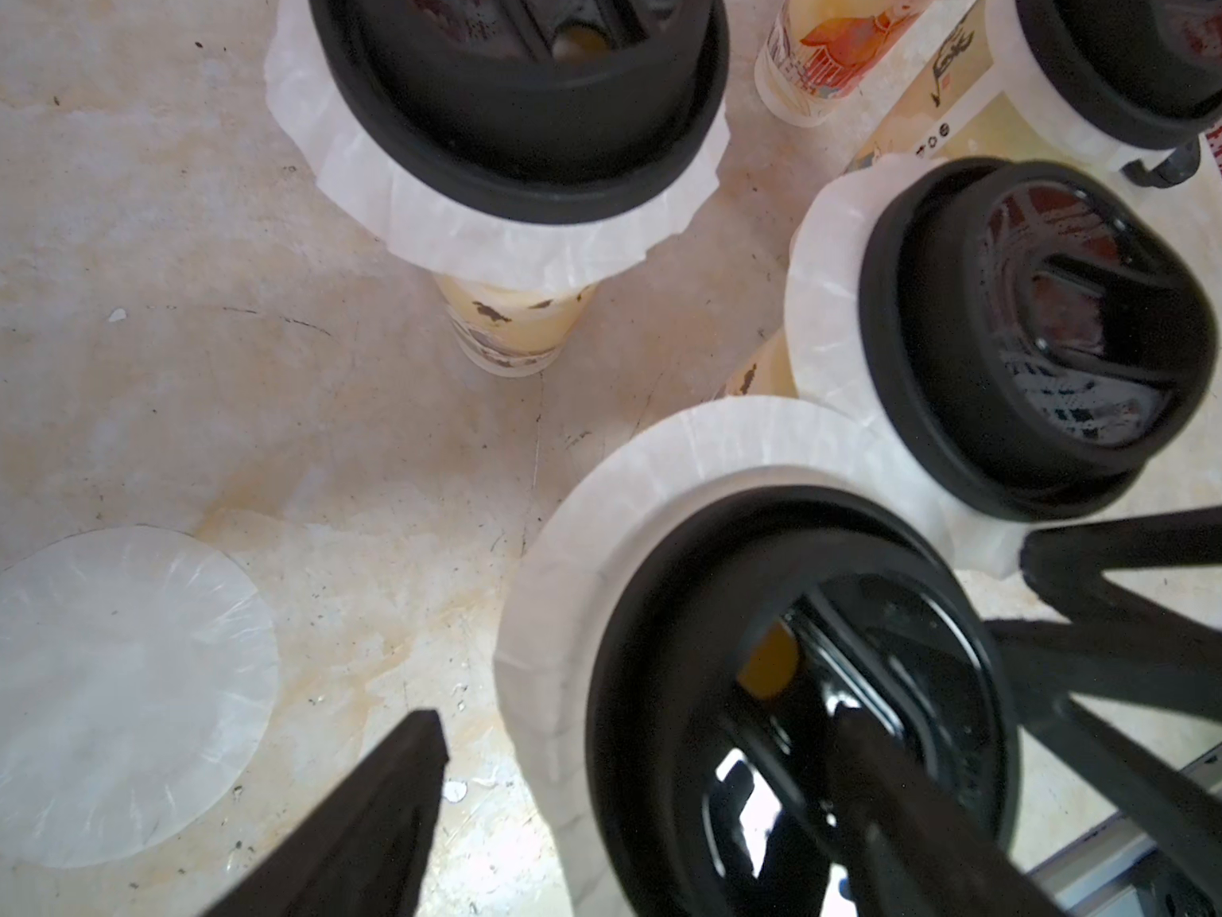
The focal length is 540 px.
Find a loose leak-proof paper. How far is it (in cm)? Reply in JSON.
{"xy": [101, 697], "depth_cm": 21.5}
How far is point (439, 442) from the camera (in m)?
0.265
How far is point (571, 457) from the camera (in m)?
0.279
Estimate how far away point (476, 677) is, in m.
0.250
